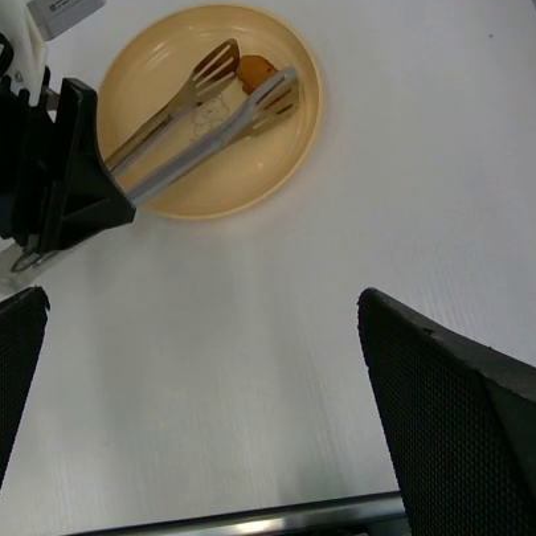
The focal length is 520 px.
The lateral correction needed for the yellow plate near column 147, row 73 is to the left.
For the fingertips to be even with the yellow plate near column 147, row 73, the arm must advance 33.1cm.
